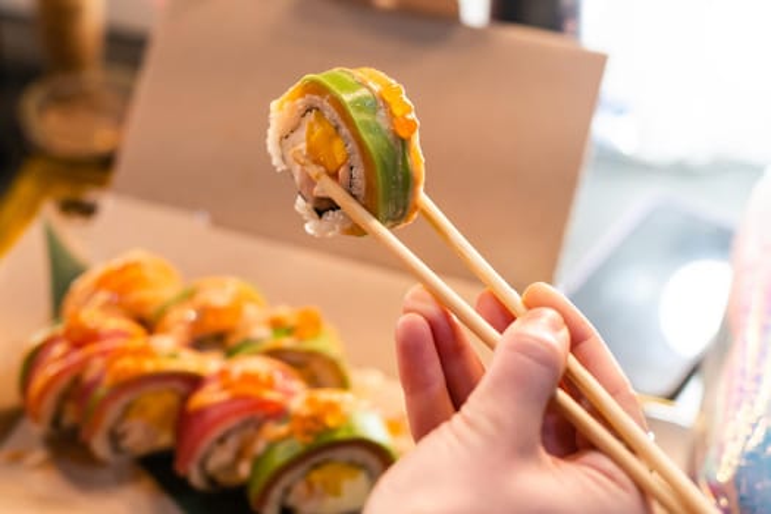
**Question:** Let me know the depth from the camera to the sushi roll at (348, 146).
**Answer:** 41.7cm or so.

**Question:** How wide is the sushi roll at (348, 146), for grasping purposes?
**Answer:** About 4.9cm, judging by the image.

